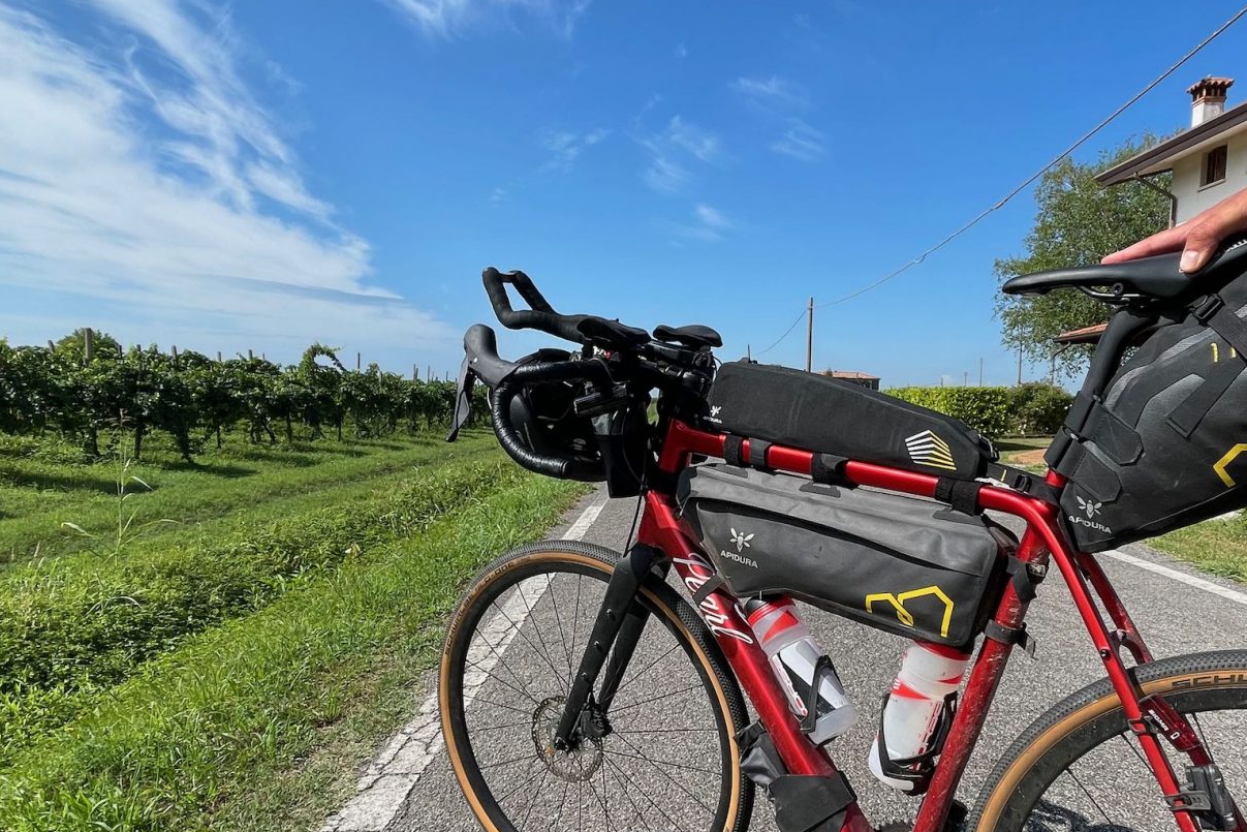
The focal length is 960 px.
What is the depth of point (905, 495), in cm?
102.8
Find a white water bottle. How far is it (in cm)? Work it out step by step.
Location: (916, 714)
Edges: (889, 784), (942, 647)
Span in the image = √((942 - 889)² + (784 - 647)²) = 147 px
Real span ≈ 16.4 cm
Depth = focal length × real span / span in the image = 960 × 16.4 / 147 = 107.1 cm
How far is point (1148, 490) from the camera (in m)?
0.838
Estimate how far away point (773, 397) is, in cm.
109.6
